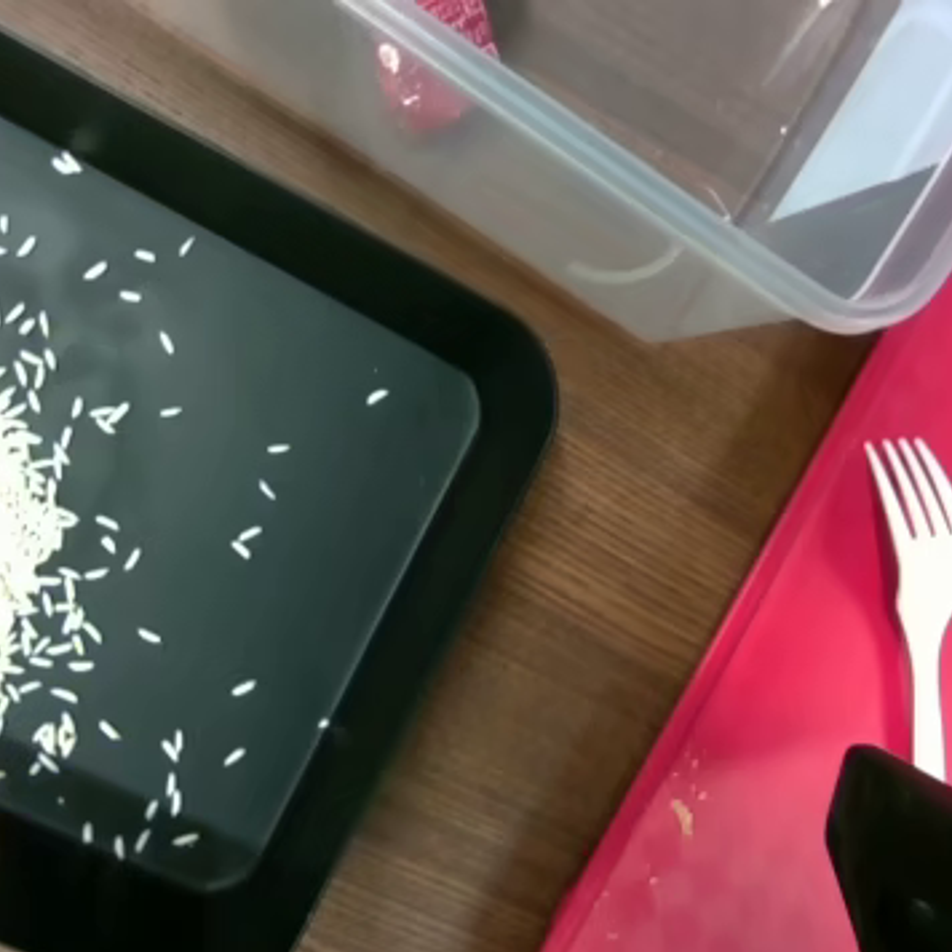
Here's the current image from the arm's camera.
To land the fingertips on the black tray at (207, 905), translate the gripper 0.06m to the left, 0.14m down and 0.09m forward.
